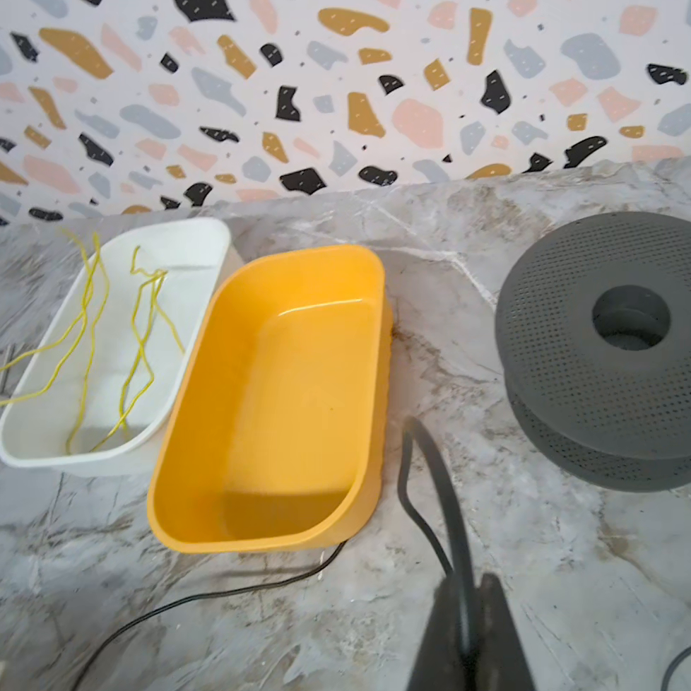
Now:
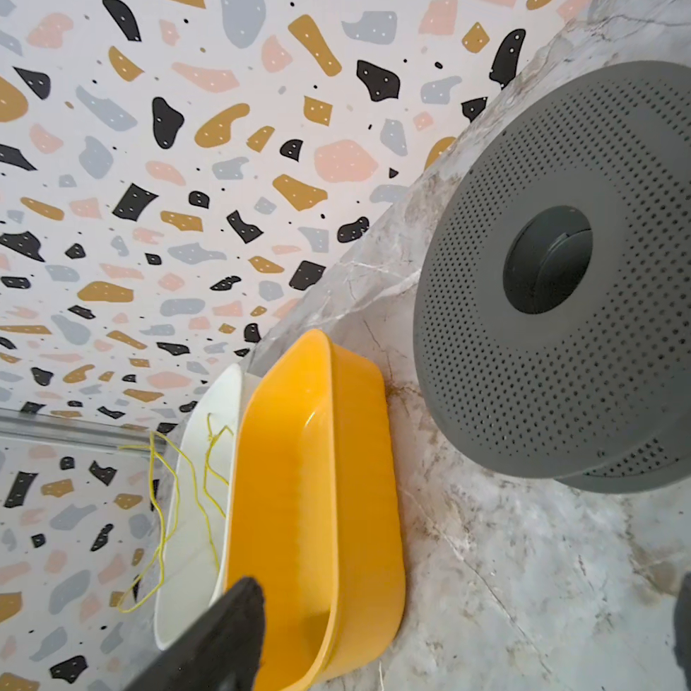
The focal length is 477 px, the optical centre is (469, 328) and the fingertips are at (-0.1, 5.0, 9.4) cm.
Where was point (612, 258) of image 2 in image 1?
[683, 343]
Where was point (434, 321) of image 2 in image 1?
[526, 307]
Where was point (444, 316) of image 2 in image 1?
[536, 309]
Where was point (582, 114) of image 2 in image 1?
[680, 244]
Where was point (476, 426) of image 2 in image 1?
[551, 398]
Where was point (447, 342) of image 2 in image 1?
[535, 329]
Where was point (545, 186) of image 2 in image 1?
[642, 270]
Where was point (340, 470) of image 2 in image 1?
[378, 378]
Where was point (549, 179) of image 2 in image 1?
[647, 268]
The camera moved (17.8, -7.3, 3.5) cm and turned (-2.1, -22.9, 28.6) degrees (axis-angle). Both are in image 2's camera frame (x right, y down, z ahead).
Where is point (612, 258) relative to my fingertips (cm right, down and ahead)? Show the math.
Same point in image 1: (683, 343)
Lens distortion: small
With the camera's turn undone = (683, 343) rotated by (2.1, 22.9, -28.6) degrees = (940, 131)
Parallax in x = 940 - 612 = 328 px
Pixels from centre = 940 - 469 = 471 px
Depth = (focal length × move right - pixels from centre × move ahead) / parallax = (477 × 17.8 - 471 × 3.5) / 328 = (8490.6 - 1648.5) / 328 = 6842.1 / 328 = 20.9 cm
Right of the camera ≈ 6.3 cm
Down from the camera ≈ -2.9 cm
Offset = (right, down, depth) - fingertips = (6.3, -2.9, 20.9) - (-0.1, 5.0, 9.4) = (6.4, -7.9, 11.5) cm
Between the fingers? no
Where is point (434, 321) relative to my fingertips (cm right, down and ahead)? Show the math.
Same point in image 1: (526, 307)
Lens distortion: small
With the camera's turn undone = (526, 307) rotated by (2.1, 22.9, -28.6) degrees = (707, 206)
Parallax in x = 707 - 434 = 273 px
Pixels from centre = 707 - 469 = 238 px
Depth = (focal length × move right - pixels from centre × move ahead) / parallax = (477 × 17.8 - 238 × 3.5) / 273 = (8490.6 - 833) / 273 = 7657.6 / 273 = 28.0 cm
Right of the camera = (x - centre x) × depth / focal length = (434 - 469) × 28.0 / 477 = -2.1 cm
Down from the camera = (y - centre y) × depth / focal length = (321 - 328) × 28.0 / 477 = -0.4 cm
Offset = (right, down, depth) - fingertips = (-2.1, -0.4, 28.0) - (-0.1, 5.0, 9.4) = (-2.0, -5.4, 18.6) cm
Between the fingers? no
